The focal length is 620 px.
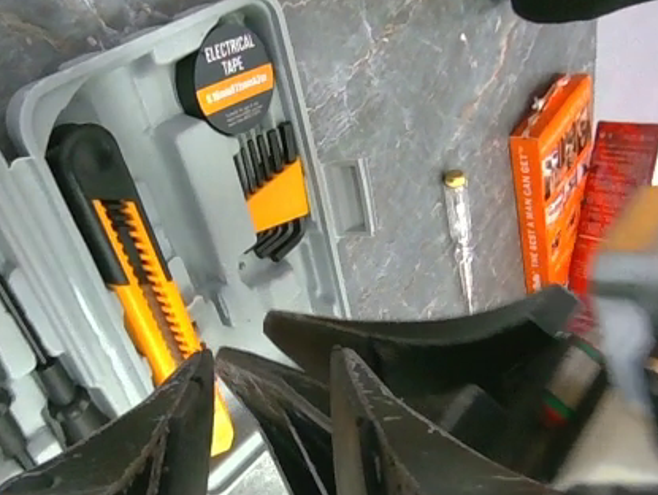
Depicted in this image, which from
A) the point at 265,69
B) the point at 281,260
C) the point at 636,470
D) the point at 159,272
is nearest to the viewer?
the point at 636,470

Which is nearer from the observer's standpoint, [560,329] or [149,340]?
[560,329]

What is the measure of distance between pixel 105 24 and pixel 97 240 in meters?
0.079

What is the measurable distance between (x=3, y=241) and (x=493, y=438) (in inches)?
6.11

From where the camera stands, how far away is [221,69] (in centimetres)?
24.4

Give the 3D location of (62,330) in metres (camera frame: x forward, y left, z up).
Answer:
(0.207, 0.092, -0.029)

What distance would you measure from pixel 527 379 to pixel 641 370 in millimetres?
59

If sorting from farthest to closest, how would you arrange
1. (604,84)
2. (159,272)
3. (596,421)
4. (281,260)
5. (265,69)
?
(604,84) → (281,260) → (265,69) → (159,272) → (596,421)

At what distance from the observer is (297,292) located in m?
0.306

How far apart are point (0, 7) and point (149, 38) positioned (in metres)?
0.047

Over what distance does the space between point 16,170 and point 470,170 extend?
0.338 meters

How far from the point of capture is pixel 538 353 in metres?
0.184

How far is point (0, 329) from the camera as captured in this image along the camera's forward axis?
19.2 cm

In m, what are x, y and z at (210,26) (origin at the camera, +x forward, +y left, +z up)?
(0.233, 0.045, 0.082)

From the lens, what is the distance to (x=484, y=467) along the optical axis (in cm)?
7.9

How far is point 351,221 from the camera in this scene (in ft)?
1.006

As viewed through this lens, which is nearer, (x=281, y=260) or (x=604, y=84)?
(x=281, y=260)

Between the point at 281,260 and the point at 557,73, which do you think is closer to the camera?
the point at 281,260

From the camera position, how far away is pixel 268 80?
0.265 meters

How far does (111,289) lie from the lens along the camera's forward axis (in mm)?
222

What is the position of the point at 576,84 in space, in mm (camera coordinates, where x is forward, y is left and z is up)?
(526, -199, 131)

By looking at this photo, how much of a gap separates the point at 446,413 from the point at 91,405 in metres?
0.133

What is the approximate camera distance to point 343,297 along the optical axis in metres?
0.330
